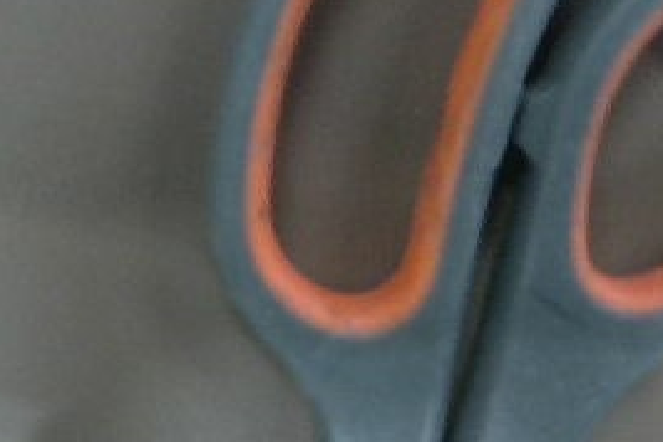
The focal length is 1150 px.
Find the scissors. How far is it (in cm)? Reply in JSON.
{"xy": [455, 420], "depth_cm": 14.5}
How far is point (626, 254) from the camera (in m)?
0.148
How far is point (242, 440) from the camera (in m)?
0.149
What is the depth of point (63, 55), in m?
0.143
